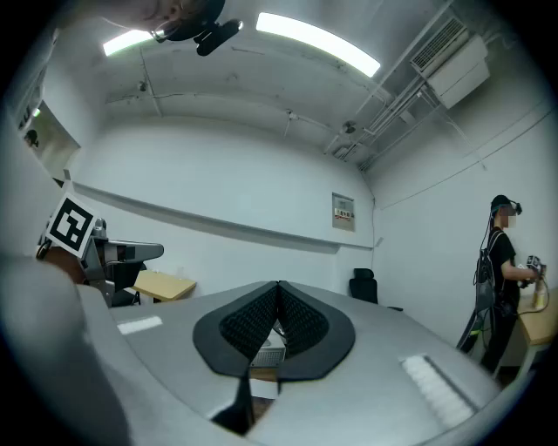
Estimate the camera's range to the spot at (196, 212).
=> 1.26 m
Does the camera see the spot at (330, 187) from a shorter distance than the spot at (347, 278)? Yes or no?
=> No
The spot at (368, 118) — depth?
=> 1.43 m
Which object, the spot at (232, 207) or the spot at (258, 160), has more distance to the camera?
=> The spot at (258, 160)
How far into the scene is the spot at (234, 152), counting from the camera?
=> 1.57 m
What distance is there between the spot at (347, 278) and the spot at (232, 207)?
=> 1.71 m
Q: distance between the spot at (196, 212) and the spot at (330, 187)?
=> 1.76 m
